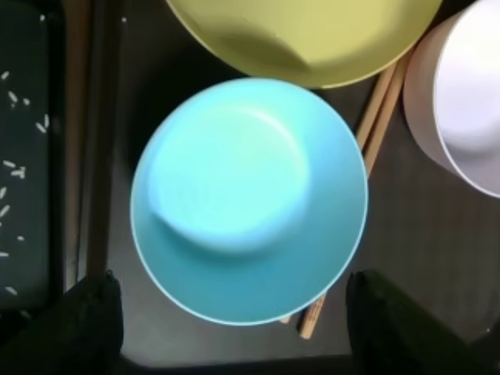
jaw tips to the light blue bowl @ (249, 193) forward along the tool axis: 168 millimetres
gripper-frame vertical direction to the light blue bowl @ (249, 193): Down
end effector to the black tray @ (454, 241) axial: 189 millimetres
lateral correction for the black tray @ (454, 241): Right
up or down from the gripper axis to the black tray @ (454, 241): Down
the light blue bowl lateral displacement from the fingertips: Right: 11 millimetres
